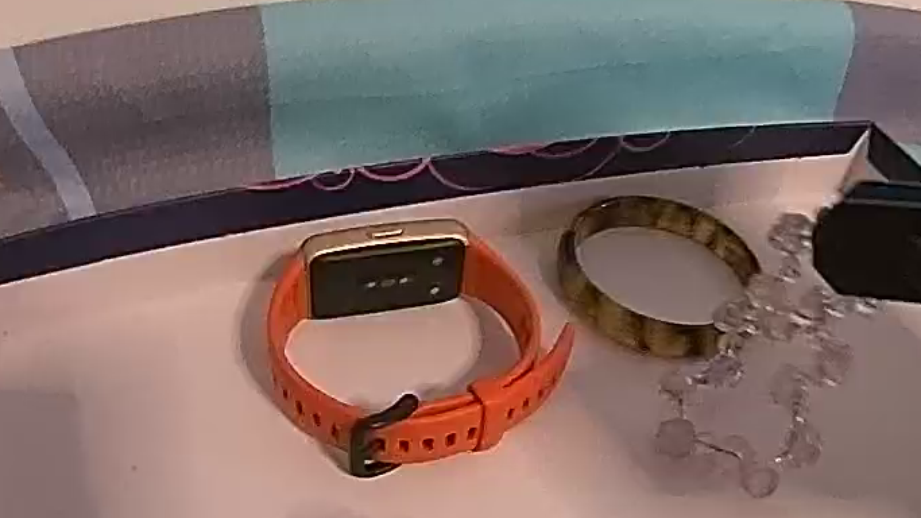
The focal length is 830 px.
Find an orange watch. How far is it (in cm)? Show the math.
Position in the image: (376, 269)
Opposite edges: (303, 245), (498, 439)
Span in pixels = √((498 - 303)² + (439 - 245)²) = 275 px
Actual span ≈ 6.7 cm
Depth = focal length × actual span / span in pixels = 830 × 6.7 / 275 = 20.2 cm
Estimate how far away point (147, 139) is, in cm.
25.3
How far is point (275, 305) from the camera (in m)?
0.191
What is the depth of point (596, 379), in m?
0.209
